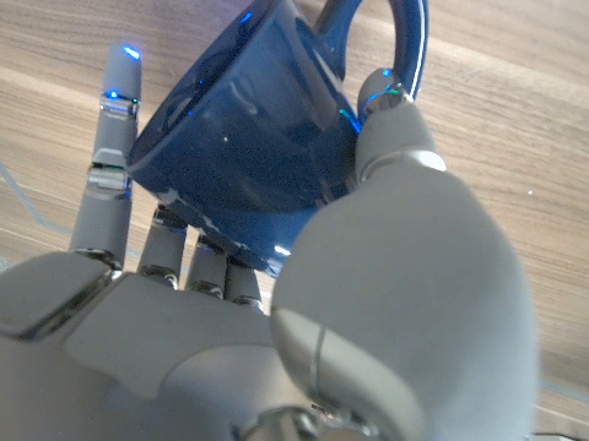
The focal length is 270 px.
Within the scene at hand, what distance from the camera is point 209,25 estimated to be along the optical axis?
17.1 cm

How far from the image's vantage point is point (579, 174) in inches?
8.46

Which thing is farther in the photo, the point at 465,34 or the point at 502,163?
the point at 502,163

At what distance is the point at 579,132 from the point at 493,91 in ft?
0.198

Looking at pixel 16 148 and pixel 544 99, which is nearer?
pixel 544 99

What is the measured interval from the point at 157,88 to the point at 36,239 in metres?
0.470

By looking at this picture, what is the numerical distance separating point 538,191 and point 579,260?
0.315 ft

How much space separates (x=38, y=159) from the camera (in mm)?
288

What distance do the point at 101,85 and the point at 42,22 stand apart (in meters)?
0.049

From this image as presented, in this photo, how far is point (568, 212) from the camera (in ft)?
0.785

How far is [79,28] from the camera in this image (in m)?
0.180

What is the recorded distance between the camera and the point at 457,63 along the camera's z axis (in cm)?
17.3

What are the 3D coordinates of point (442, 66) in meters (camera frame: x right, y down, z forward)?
(0.084, -0.083, 0.175)

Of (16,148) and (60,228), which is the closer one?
(16,148)

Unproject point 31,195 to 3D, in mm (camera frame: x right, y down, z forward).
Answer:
(-383, -34, 346)

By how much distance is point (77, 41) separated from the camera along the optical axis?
0.186 metres

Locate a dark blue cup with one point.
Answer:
[238, 141]

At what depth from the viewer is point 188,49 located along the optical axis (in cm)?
18.2
